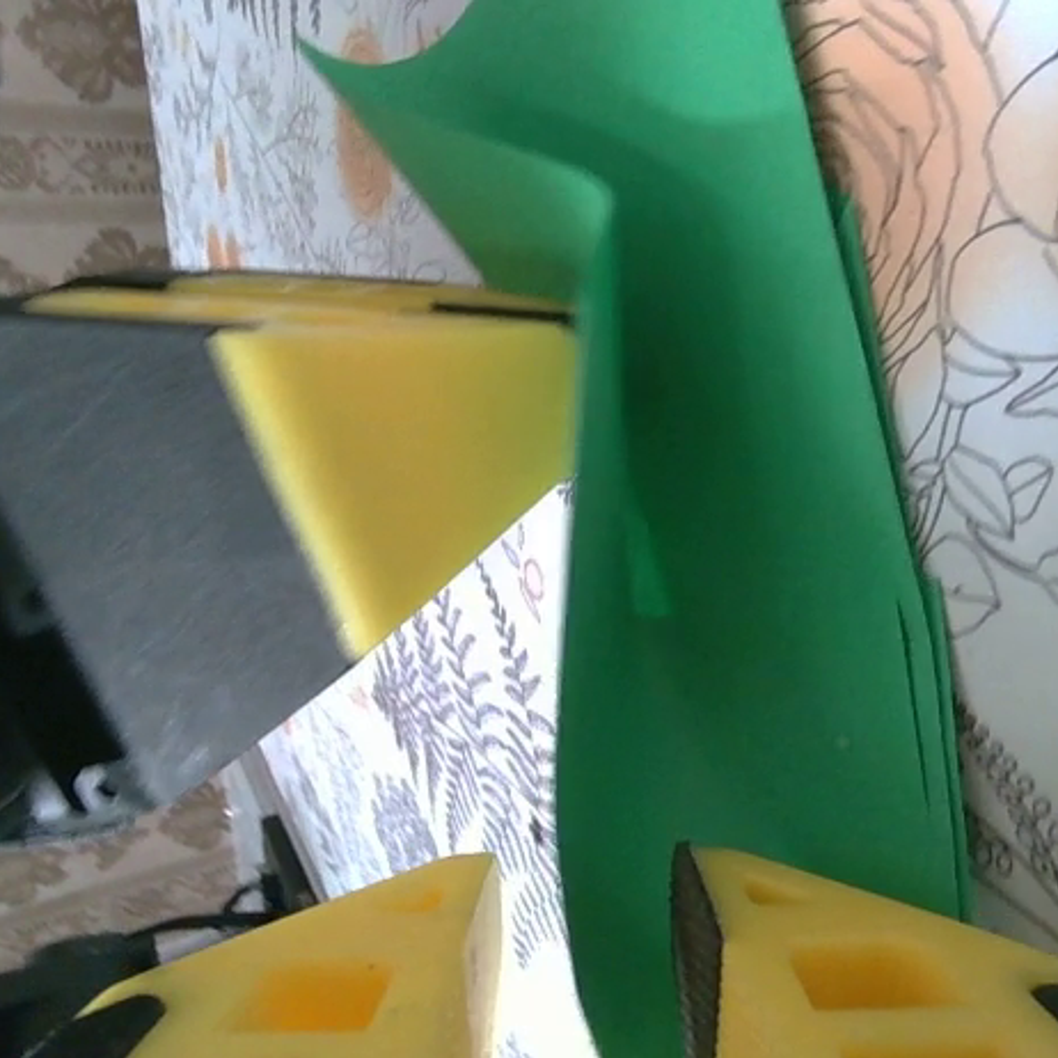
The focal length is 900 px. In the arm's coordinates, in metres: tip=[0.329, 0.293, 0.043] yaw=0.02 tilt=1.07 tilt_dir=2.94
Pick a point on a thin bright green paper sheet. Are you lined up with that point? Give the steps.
Thin bright green paper sheet: at (612, 149)
Going straight down, the gripper lands at: (782, 819)
Offset right in the image ≈ -0.031 m
Offset up in the image ≈ 0.079 m
Image right, in the arm's axes = (cos(yaw), sin(yaw)) = (cos(0.02), sin(0.02)) = (1.000, 0.020)
Image up, in the arm's axes = (-sin(yaw), cos(yaw)) = (-0.020, 1.000)
Move = offset right × image right + offset up × image up = -0.031 × (1.000, 0.020) + 0.079 × (-0.020, 1.000) = (-0.033, 0.078) m
New position = tip + move = (0.329, 0.293) + (-0.033, 0.078) = (0.296, 0.371) m
Length of the move = √((-0.033)² + 0.078²) = 0.085 m
Lined up (within 0.02 m)? 0.085 ≥ 0.02, so no
